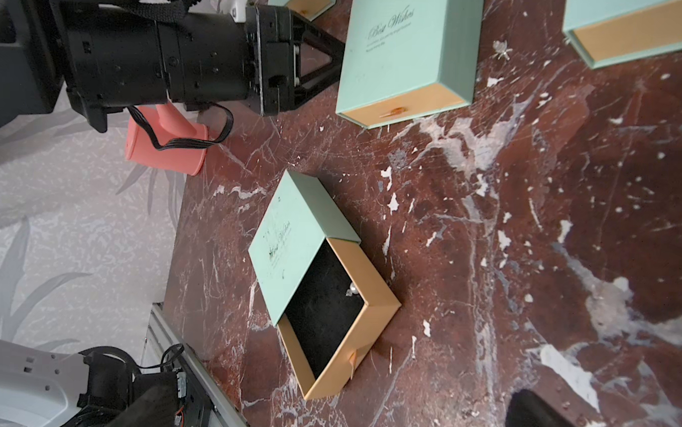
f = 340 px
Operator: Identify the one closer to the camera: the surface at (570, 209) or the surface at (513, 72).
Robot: The surface at (570, 209)
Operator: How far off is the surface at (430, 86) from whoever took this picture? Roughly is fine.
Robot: 7 inches
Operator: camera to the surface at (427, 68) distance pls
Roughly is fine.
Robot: 8 inches
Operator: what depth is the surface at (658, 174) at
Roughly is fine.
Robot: 5 inches
